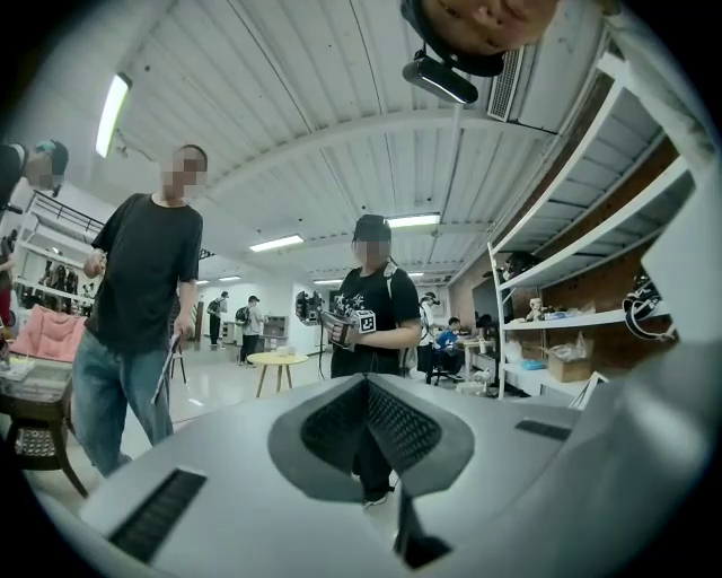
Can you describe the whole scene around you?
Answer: I'm in a bright indoor workspace with a white ribbed ceiling, long lights and shelves along the sides. Two people in dark shirts stand nearby, one of them holding a device with a black-and-white marker on it, while another person's head appears at the top of the view. More people are standing or sitting in the background near tables.
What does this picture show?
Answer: It shows a fisheye view past a grey gripper into a workshop-like room with several people, shelves and tables.
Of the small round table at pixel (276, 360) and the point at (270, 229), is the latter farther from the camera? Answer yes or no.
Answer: yes
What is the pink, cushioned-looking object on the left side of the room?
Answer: It looks like a pink padded chair.
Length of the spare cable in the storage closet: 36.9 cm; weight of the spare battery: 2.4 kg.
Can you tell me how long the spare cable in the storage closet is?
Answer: The spare cable in the storage closet is 36.9 cm long.
